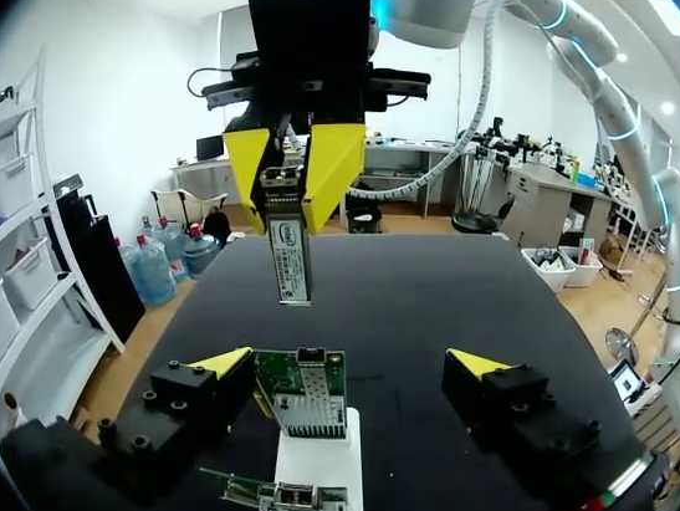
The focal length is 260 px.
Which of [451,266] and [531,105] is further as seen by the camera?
[531,105]

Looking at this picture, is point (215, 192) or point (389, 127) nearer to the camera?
point (389, 127)

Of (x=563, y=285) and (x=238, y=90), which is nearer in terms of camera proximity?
(x=238, y=90)

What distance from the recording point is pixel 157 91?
5.521ft

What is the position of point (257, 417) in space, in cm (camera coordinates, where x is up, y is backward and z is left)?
(-17.6, -23.6, 9.1)

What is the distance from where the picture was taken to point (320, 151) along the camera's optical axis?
0.11 m

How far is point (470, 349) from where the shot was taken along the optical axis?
0.30 m

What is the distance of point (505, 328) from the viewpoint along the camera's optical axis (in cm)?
32.6

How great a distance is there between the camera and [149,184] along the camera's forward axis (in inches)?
74.31

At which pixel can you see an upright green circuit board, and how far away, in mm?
(297,374), 148 mm

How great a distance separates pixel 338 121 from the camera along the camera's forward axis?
116 millimetres

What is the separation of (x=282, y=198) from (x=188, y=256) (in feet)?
5.20

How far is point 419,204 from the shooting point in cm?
276.1

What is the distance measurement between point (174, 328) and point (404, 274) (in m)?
0.41

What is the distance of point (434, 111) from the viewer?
2.35 meters

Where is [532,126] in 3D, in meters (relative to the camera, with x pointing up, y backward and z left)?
(1.501, -2.127, -2.201)

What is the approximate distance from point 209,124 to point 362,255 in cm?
302.2

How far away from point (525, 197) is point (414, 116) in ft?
4.91

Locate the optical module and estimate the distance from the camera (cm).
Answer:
(290, 245), 11.0 cm
